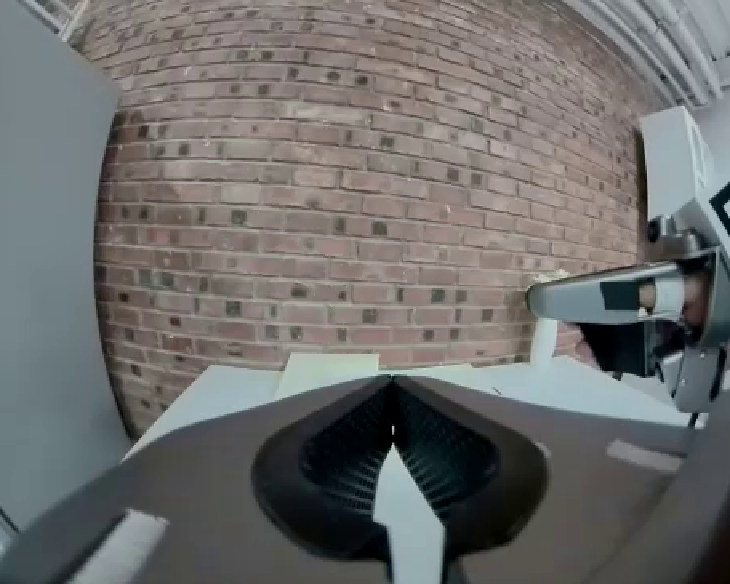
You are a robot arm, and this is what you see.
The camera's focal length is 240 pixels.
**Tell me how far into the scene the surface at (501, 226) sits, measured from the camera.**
Its depth is about 66.1 cm.

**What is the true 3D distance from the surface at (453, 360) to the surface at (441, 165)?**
Just about 60.3 cm.

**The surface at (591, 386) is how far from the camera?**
It's 54.1 cm away.

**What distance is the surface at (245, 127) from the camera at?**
Depth: 52.9 cm.

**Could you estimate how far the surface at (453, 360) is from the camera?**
The camera is 73.2 cm from the surface at (453, 360).

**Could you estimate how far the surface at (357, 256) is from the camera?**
That's 63.2 cm.

